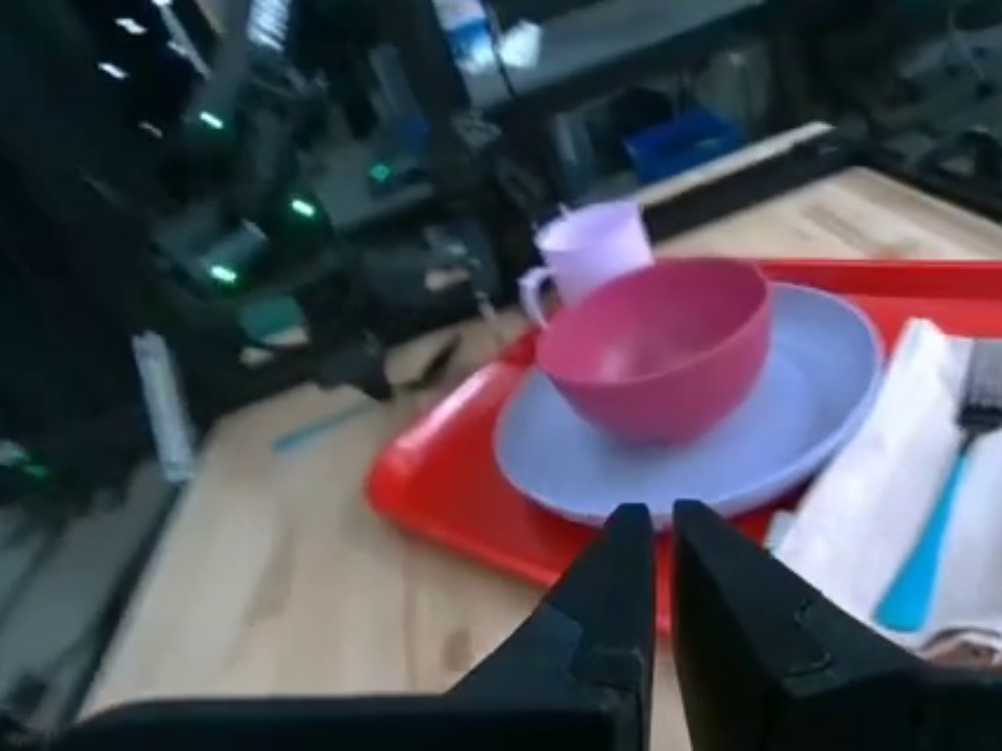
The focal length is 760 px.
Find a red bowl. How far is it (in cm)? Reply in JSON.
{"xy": [654, 349], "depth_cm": 53.5}
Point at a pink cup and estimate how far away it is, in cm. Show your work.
Location: (593, 239)
Endpoints: (520, 289), (639, 219)
Apparent size = √((639 − 520)² + (289 − 219)²) = 138 px
Actual size ≈ 11.1 cm
Depth = focal length × actual size / apparent size = 760 × 11.1 / 138 = 61.1 cm
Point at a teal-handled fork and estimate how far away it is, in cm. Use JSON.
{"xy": [993, 366], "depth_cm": 43.4}
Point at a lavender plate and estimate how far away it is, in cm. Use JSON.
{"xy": [577, 471], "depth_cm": 49.0}
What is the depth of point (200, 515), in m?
0.624
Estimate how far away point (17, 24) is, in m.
0.631
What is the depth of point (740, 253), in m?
0.709
